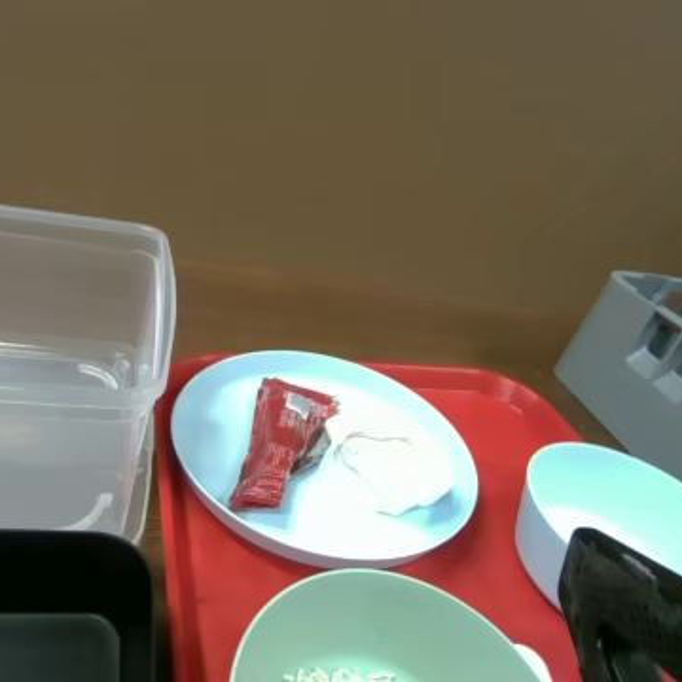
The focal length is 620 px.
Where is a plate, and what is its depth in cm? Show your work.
Location: (328, 531)
Edge pixels: (172, 411), (471, 511)
Span in the image = √((471 - 172)² + (511 - 411)²) = 315 px
Actual span ≈ 18.0 cm
Depth = focal length · actual span / span in the image = 620 · 18.0 / 315 = 35.4 cm
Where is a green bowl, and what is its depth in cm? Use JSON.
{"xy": [362, 618], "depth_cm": 26.4}
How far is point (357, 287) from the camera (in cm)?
61.9
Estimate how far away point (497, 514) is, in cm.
36.9
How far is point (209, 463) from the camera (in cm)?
35.1
